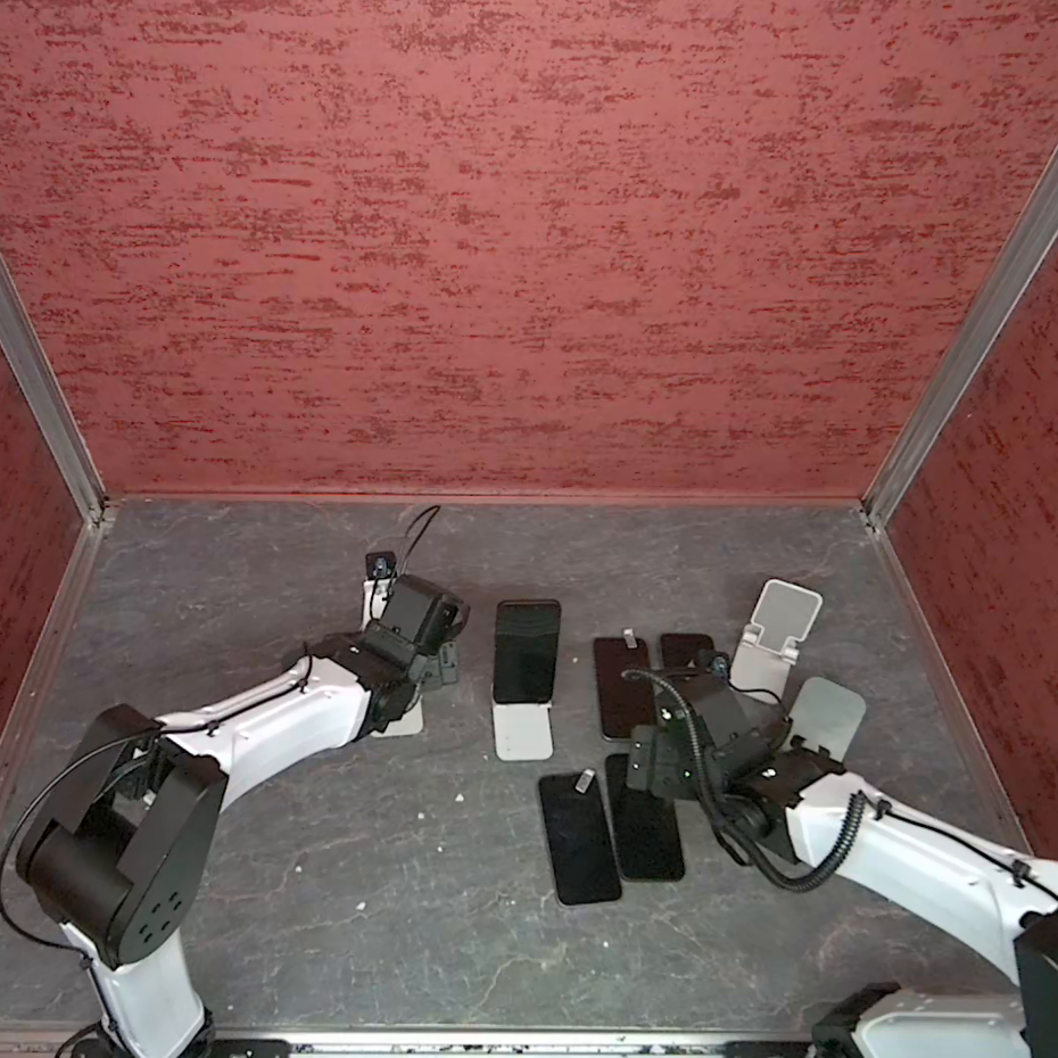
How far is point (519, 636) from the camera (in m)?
0.919
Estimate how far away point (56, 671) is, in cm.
106.7
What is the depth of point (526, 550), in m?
1.184
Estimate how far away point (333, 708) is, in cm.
61.8
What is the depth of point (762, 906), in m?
0.869
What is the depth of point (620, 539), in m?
1.200
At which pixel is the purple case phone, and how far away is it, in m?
(585, 857), 0.891 m
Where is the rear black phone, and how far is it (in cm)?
(525, 638), 91.8 cm
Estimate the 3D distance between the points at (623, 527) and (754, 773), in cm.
59.9
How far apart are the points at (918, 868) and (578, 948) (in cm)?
40.8
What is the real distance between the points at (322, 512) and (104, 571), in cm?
31.6
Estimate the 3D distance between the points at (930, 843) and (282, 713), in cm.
43.8
